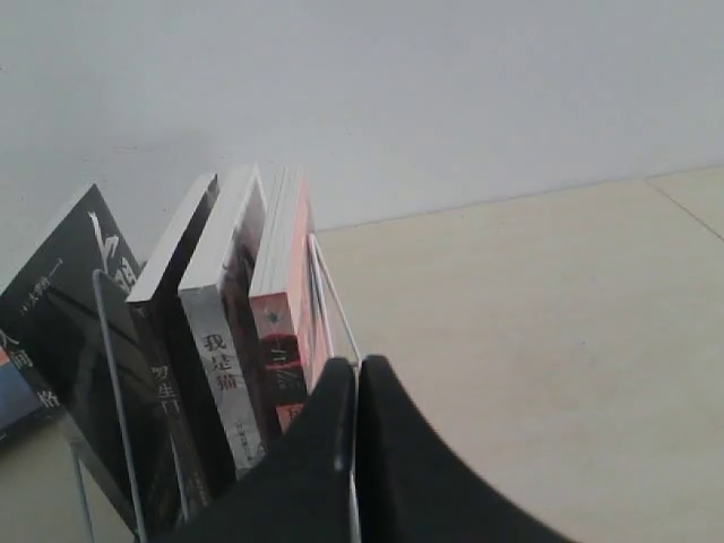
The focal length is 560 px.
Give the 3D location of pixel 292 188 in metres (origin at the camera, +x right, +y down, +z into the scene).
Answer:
(-0.040, -0.037, 0.332)

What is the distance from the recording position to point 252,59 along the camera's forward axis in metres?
0.614

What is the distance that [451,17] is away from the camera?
0.602 metres

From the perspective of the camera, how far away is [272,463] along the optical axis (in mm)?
76

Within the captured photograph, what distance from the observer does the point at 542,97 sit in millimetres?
651

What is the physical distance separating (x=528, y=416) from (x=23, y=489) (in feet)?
1.299

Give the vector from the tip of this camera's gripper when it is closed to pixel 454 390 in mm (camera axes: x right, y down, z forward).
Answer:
(78, 84, 339)

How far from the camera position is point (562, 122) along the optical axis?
0.668 m

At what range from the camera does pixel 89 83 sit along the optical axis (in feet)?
2.030

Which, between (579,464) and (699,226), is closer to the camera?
(579,464)

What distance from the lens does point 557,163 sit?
2.278 ft

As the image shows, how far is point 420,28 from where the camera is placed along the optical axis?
60.6 cm

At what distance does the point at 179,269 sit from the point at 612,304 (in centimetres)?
40.5

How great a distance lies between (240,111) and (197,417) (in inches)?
16.92

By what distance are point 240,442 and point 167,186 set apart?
458 millimetres

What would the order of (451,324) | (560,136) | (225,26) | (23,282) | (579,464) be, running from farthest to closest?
(560,136)
(225,26)
(451,324)
(579,464)
(23,282)

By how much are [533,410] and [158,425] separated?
0.277 meters

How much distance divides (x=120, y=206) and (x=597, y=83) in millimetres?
588

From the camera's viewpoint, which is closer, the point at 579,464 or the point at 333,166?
the point at 579,464

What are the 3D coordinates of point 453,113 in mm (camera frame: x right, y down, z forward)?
(109, -160, 655)

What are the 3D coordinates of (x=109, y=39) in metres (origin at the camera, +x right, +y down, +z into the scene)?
(-0.266, -0.223, 0.597)

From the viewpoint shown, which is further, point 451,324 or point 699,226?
point 699,226

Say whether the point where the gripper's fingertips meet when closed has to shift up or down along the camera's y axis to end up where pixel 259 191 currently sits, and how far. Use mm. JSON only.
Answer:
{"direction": "up", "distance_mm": 70}

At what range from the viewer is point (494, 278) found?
58.4 cm

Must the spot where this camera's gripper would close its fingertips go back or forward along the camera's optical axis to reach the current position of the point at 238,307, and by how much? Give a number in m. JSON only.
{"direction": "forward", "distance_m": 0.158}

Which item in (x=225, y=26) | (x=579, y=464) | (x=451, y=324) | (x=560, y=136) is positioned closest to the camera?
(x=579, y=464)

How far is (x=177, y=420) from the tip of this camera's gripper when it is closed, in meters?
0.197
